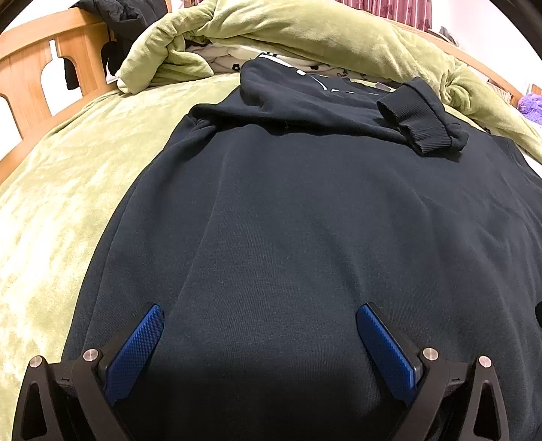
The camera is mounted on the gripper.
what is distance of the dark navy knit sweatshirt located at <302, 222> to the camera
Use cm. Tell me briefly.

Depth: 12.7 centimetres.

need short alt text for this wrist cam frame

Dark garment spread on a bed, seen from a gripper

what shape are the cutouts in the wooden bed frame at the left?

rounded, curved openings

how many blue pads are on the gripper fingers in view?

two

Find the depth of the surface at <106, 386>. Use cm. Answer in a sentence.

It's 4.3 centimetres away.

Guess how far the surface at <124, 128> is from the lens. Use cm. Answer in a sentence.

The surface at <124, 128> sits about 28.2 centimetres away.

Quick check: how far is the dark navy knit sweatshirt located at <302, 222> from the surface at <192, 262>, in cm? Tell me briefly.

Just about 6.2 centimetres.

